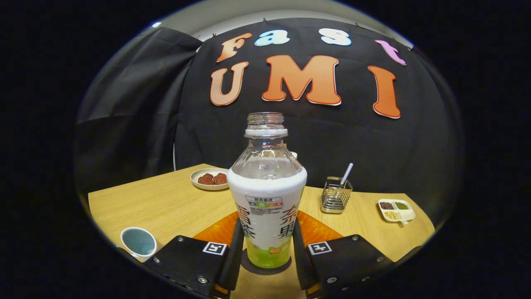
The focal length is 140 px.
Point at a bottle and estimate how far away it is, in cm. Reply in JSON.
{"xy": [266, 175], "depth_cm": 7.8}
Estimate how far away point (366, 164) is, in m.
0.419
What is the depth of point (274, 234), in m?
0.090
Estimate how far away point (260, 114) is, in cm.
8.4
